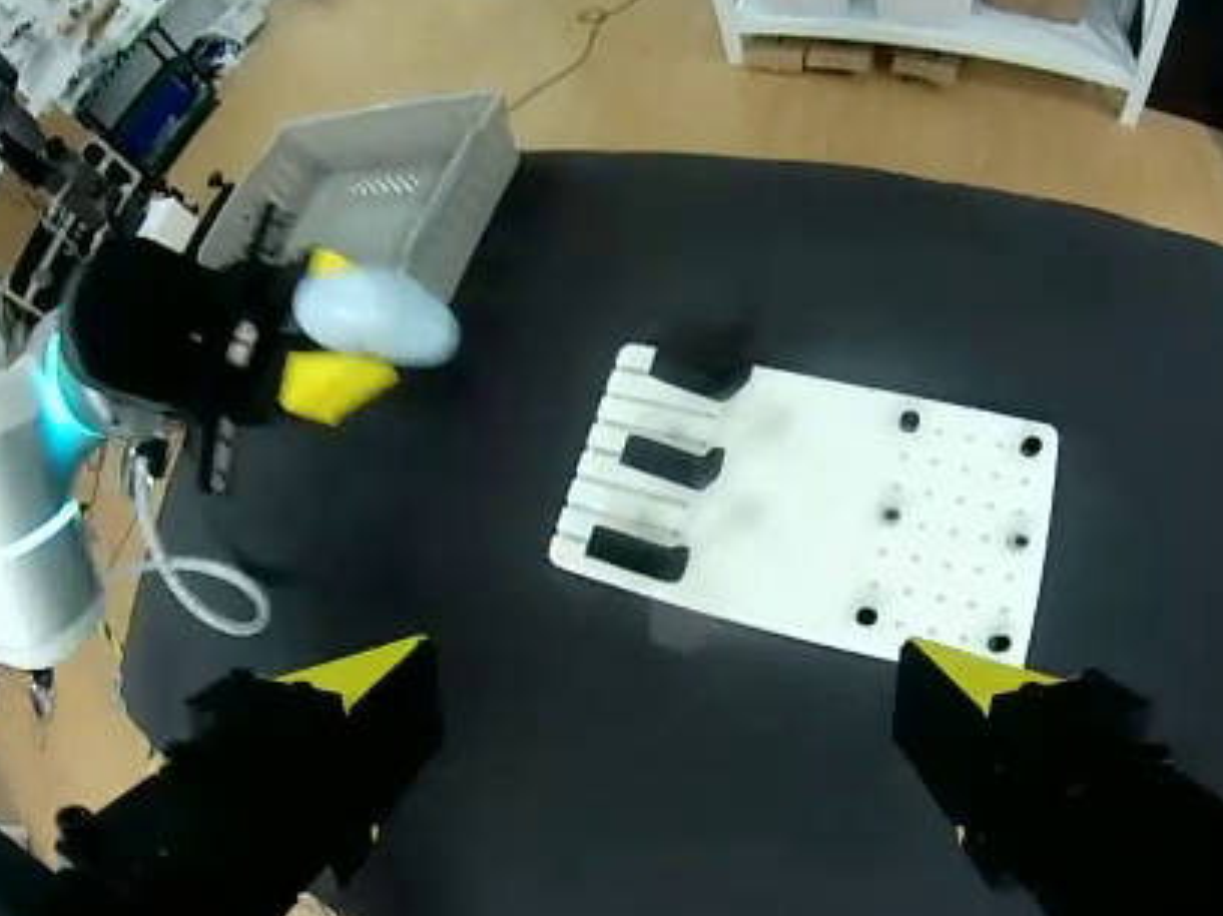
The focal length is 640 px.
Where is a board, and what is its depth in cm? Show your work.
Pixel: (806, 518)
Opposite edges: (781, 634), (831, 380)
Apparent size = sqrt((831 - 781)**2 + (634 - 380)**2) = 259 px
Actual size ~ 15.9 cm
Depth = focal length * actual size / apparent size = 640 * 15.9 / 259 = 39.3 cm
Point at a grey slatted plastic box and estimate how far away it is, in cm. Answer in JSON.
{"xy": [386, 187], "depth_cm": 58.7}
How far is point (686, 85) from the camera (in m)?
1.63
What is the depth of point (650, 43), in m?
1.74
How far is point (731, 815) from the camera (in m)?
0.32
